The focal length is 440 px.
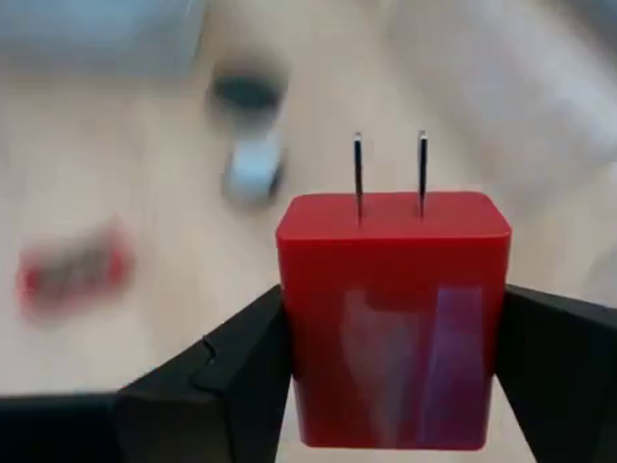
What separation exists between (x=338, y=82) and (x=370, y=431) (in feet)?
1.15

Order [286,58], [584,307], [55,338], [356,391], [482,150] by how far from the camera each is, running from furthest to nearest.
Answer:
1. [286,58]
2. [482,150]
3. [55,338]
4. [356,391]
5. [584,307]

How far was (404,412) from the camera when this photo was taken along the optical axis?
9.6 centimetres

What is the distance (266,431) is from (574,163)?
39.8 centimetres

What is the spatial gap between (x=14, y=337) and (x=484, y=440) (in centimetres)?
30.5

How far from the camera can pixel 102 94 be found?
0.38 meters

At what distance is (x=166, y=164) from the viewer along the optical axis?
1.163 ft

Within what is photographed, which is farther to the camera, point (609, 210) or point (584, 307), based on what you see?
point (609, 210)

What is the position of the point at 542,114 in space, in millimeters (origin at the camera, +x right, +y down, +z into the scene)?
(224, -112, 394)

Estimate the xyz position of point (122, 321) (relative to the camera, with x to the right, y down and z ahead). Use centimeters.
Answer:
(-12.3, 6.0, 30.4)

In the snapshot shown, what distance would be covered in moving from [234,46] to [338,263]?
376 millimetres

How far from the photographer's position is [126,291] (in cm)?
31.2

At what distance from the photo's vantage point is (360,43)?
0.42 metres

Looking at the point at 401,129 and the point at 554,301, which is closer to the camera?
the point at 554,301

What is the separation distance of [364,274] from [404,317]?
0.50 inches

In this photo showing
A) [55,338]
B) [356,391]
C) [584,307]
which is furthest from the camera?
[55,338]

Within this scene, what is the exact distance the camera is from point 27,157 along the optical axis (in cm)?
35.2

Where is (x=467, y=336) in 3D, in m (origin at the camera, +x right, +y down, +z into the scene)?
(0.033, 0.022, 0.087)

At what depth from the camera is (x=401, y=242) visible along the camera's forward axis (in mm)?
82

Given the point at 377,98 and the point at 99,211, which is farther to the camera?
the point at 377,98

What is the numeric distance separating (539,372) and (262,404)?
5.0cm

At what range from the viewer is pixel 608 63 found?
427 millimetres

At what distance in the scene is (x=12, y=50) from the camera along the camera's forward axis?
0.37 metres
